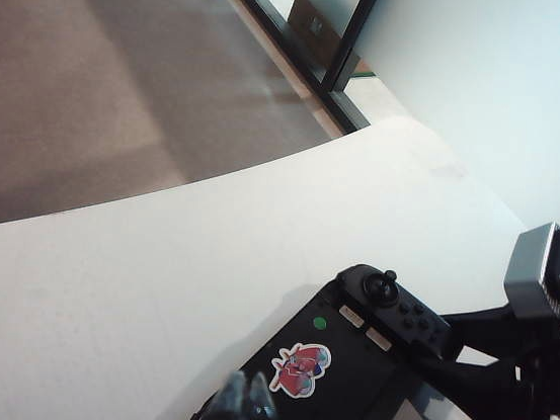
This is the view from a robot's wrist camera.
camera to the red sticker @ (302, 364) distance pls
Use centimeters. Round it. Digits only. 32
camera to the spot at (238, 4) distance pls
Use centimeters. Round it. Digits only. 201
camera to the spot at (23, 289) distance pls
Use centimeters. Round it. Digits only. 31
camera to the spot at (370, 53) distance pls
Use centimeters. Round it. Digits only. 147
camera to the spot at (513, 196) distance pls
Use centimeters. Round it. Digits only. 113
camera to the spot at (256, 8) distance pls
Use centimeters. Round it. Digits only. 200
